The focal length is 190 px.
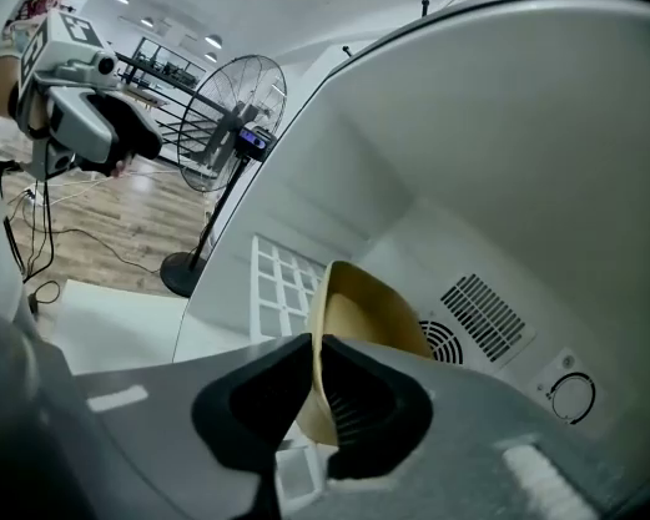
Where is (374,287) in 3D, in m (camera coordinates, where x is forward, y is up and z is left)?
(0.197, -0.029, -0.053)

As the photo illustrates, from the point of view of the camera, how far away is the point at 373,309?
19.6cm

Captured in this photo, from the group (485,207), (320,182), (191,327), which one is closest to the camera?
(485,207)

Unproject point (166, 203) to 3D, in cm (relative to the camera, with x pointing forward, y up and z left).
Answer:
(159.2, 58.0, 170.1)

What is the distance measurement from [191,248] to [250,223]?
65.21 inches

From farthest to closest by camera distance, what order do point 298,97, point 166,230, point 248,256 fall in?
1. point 166,230
2. point 298,97
3. point 248,256

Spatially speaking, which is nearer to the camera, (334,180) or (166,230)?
(334,180)

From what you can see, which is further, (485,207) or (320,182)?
(320,182)

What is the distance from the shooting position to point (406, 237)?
25.6 centimetres

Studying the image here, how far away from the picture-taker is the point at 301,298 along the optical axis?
0.665 feet

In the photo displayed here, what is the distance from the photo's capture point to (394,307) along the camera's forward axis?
0.198m

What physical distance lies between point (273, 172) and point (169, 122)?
146.25 inches

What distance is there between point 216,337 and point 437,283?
1.184 feet

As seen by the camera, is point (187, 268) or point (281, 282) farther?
point (187, 268)

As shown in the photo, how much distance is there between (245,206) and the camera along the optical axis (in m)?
0.205

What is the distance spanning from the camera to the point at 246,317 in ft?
1.037

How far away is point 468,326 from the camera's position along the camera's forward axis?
0.162 meters

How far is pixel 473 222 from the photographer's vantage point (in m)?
0.173

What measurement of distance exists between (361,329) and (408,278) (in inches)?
4.15

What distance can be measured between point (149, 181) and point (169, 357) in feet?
8.221

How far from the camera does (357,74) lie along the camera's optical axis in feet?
0.321

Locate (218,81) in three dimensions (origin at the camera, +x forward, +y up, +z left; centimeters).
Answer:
(183.2, 259.9, 154.6)

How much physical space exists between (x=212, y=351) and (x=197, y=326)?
0.053 m
